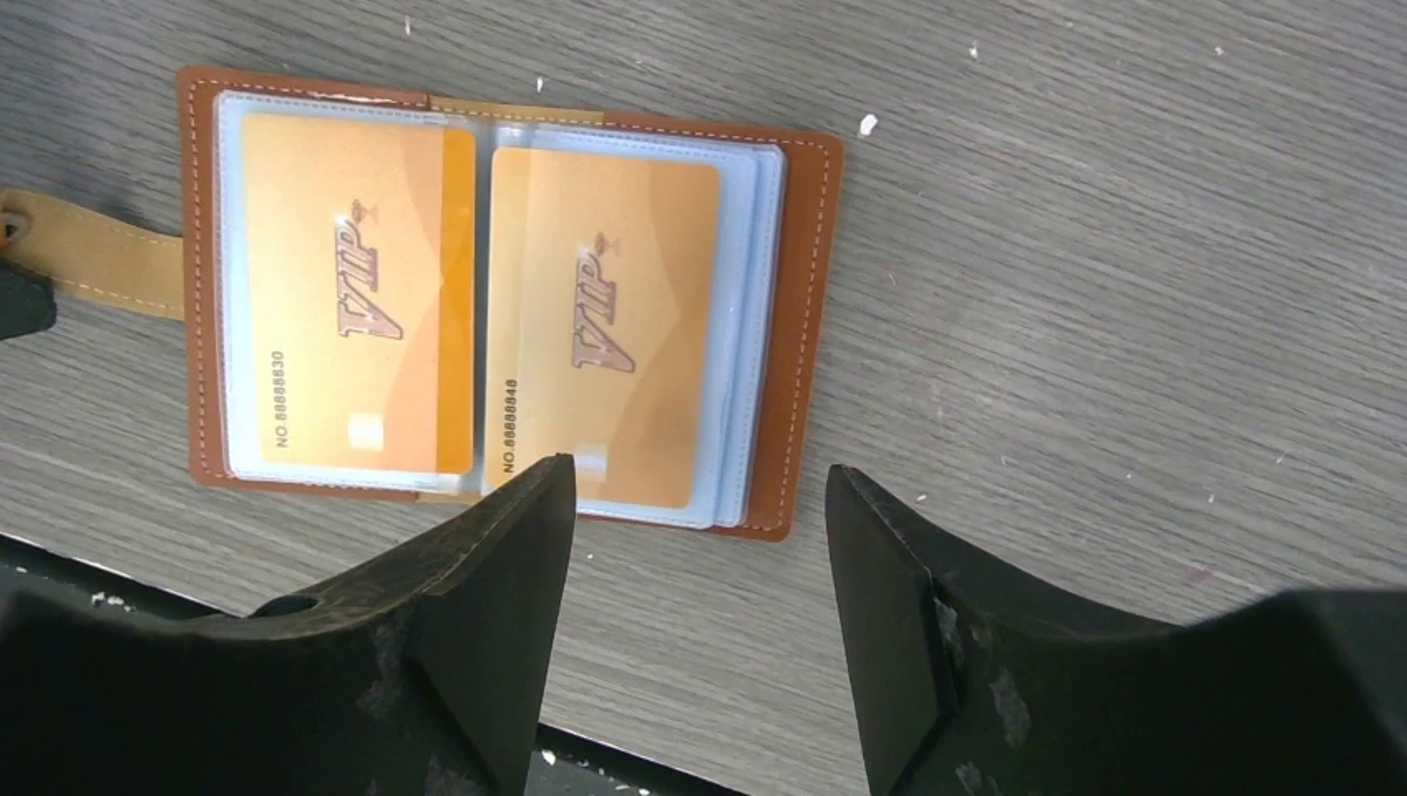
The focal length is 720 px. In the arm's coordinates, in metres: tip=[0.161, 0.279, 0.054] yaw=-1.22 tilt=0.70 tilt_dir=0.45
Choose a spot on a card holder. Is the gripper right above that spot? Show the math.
Card holder: at (671, 471)
Going straight down, the gripper lands at: (706, 443)
Error right in the picture ≈ -0.008 m
Error up in the picture ≈ -0.008 m
Picture right, in the arm's axes = (cos(yaw), sin(yaw)) = (cos(-1.22), sin(-1.22)) = (0.344, -0.939)
Picture up, in the arm's axes = (-sin(yaw), cos(yaw)) = (0.939, 0.344)
Move = error right × picture right + error up × picture up = -0.008 × (0.344, -0.939) + (-0.008) × (0.939, 0.344) = (-0.010, 0.005) m
New position = tip + move = (0.161, 0.279) + (-0.010, 0.005) = (0.151, 0.284) m
Distance to move = √((-0.010)² + 0.005²) = 0.011 m
Lined up (within 0.02 m)? 0.011 < 0.02, so yes
